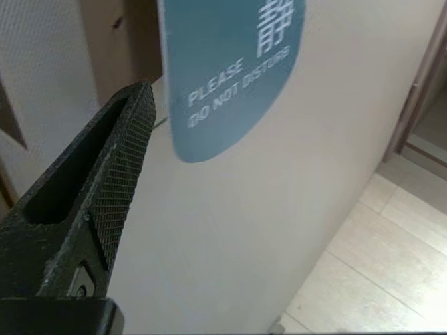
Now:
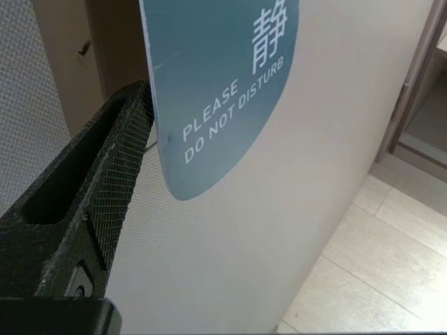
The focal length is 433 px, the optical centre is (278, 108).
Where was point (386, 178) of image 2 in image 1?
[392, 177]
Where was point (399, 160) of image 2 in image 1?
[406, 160]
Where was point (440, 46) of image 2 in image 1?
out of view
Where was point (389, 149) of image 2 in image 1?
[397, 149]
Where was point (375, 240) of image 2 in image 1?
[379, 238]
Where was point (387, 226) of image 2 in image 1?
[392, 224]
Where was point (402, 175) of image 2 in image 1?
[409, 175]
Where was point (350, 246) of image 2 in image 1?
[354, 243]
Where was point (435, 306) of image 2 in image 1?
[437, 304]
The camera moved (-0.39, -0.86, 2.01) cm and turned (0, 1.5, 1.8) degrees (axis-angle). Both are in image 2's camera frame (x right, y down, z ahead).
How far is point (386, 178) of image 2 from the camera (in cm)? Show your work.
Match in image 1: (392, 177)
Lens distortion: small
With the camera's turn undone = (392, 177) rotated by (0, -1.5, -1.8) degrees = (382, 173)
Disparity in y = 173 - 178 = -5 px, too small to triangulate
Depth by eye ≈ 120.8 cm
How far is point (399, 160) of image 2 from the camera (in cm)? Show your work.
Match in image 1: (406, 160)
Lens distortion: small
With the camera's turn undone = (406, 160) rotated by (0, -1.5, -1.8) degrees = (395, 156)
Disparity in x = 395 - 399 = -4 px, too small to triangulate
Depth by eye ≈ 125.6 cm
